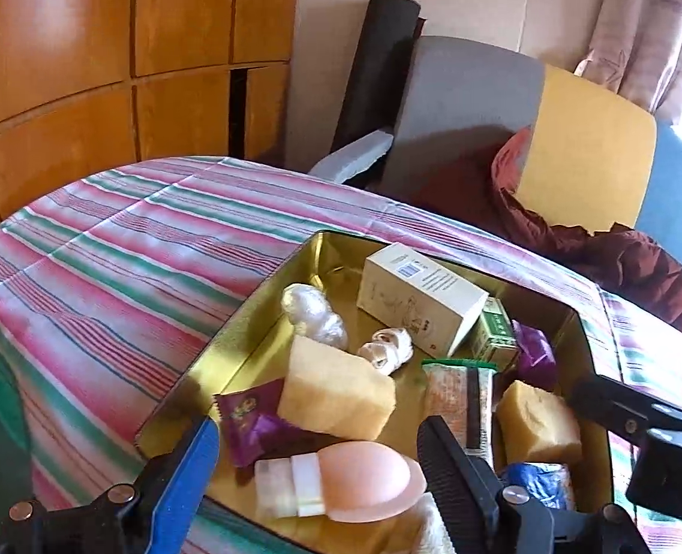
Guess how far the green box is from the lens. 28.7 centimeters
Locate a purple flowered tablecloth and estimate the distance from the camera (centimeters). I don't see the purple flowered tablecloth anywhere in the frame.
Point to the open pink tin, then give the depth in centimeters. There isn't an open pink tin in this view.
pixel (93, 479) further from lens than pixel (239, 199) no
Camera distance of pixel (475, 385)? 24.0 centimeters
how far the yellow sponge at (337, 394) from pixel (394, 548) 8.8 centimeters
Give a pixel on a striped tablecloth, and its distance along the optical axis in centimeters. (96, 261), 35.5 centimeters
